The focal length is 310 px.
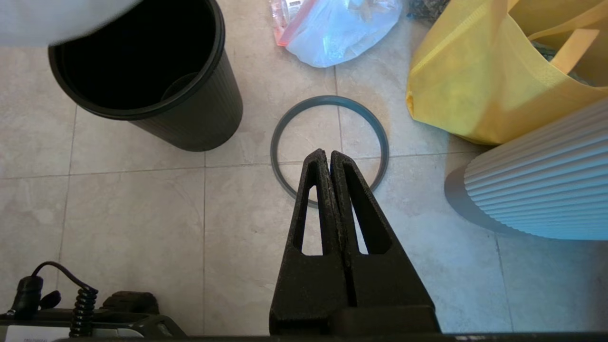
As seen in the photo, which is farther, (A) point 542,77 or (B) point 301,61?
(B) point 301,61

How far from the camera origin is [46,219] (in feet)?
2.150

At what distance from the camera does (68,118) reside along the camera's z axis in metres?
0.698

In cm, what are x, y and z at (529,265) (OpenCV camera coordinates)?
(46.6, 19.3, 62.1)

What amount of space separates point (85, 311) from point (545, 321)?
2.627 feet

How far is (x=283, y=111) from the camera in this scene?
69.7 cm

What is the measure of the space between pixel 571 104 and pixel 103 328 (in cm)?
66.0

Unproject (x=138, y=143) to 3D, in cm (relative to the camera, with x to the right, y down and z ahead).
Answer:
(-38.1, -6.5, 69.2)

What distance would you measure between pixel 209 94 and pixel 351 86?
0.350 metres

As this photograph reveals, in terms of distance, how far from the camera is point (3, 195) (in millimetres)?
665

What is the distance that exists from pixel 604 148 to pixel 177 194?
2.241 feet

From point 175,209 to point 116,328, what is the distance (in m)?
0.299

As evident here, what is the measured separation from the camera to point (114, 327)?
0.388m

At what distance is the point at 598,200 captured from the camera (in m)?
0.322

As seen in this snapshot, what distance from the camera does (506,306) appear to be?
60.4 centimetres

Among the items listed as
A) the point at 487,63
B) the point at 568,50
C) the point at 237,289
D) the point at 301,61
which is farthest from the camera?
the point at 301,61

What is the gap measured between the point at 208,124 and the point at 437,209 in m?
0.498

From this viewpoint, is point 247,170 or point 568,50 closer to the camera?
point 568,50

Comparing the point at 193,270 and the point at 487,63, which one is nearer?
the point at 487,63

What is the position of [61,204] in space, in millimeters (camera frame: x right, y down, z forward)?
(-537, 71, 662)

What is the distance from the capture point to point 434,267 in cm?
62.3

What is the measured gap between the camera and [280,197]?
0.658 metres

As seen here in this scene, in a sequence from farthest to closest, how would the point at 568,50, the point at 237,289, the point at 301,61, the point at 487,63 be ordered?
the point at 301,61
the point at 237,289
the point at 487,63
the point at 568,50
